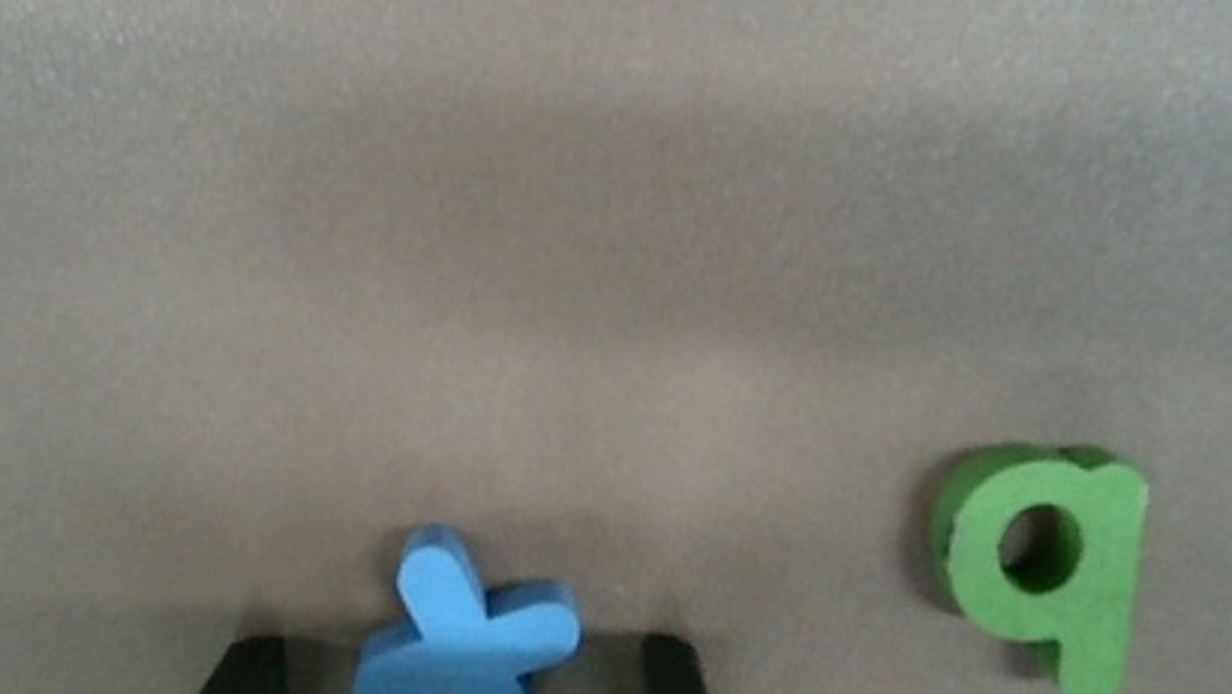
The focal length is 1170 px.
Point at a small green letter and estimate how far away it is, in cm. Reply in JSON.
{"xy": [1062, 599], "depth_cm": 14.4}
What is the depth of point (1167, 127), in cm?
14.1
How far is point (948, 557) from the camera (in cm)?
14.4
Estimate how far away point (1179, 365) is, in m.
0.15
